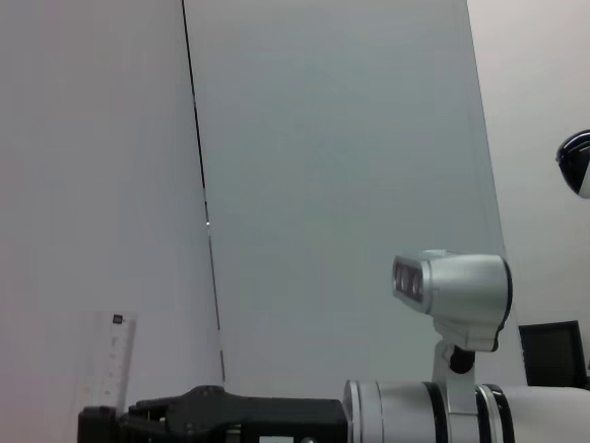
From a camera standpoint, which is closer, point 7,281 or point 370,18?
point 7,281

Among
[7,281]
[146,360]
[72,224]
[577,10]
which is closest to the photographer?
[7,281]

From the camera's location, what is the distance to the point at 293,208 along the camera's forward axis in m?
0.835

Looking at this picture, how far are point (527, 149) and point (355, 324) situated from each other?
1.882m

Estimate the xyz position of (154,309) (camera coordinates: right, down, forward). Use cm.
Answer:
(-16.6, 10.4, 73.2)

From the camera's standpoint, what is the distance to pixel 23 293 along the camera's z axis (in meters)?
0.552

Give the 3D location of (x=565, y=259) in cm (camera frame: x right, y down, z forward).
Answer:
(102.5, 14.5, 236.2)

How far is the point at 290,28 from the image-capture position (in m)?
0.855

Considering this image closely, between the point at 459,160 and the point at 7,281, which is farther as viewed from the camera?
the point at 459,160

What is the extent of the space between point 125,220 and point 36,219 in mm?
134

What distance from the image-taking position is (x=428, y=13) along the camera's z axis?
791mm

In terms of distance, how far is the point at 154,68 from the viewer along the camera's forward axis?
0.813 metres

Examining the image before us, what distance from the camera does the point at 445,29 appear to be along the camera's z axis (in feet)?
2.565

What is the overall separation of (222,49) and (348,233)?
0.324m

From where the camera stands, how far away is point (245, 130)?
2.851 feet

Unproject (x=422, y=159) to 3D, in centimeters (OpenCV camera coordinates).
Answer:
(16.1, -7.8, 77.9)

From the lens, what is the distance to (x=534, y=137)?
7.963ft

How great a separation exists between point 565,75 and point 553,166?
35.1cm

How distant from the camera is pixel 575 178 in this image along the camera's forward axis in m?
1.864

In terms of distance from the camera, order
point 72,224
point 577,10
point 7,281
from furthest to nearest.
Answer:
point 577,10 > point 72,224 > point 7,281

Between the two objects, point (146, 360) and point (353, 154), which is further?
point (353, 154)

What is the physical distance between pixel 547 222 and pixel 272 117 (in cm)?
184.2

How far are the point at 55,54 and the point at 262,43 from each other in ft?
1.029
